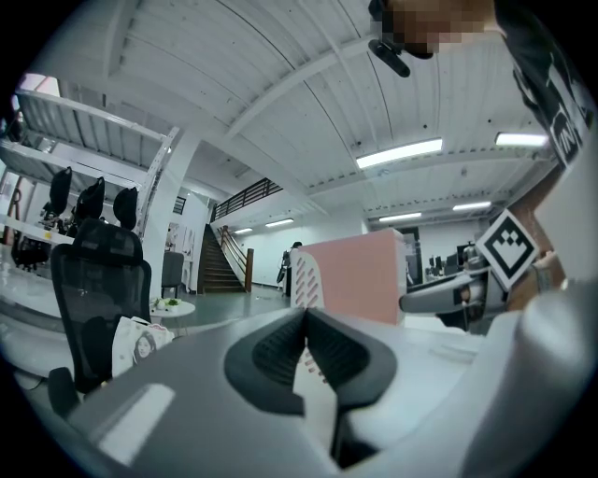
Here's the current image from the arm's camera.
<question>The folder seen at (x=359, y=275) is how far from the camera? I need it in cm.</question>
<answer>About 22.6 cm</answer>
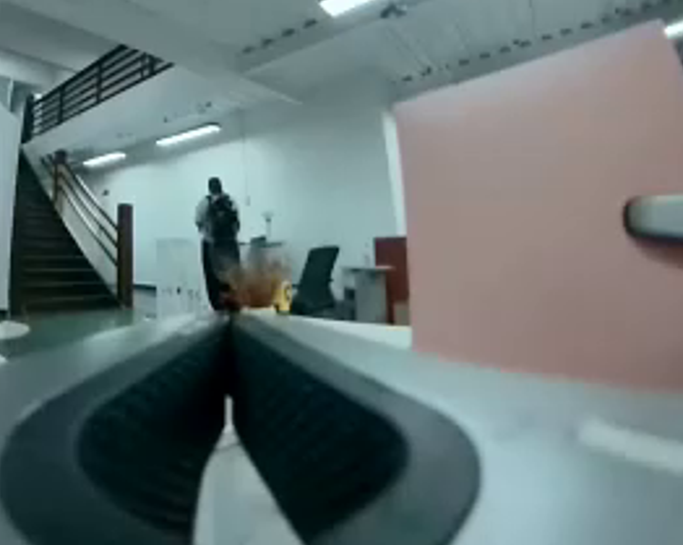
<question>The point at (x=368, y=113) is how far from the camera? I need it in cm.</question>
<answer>About 397.4 cm</answer>
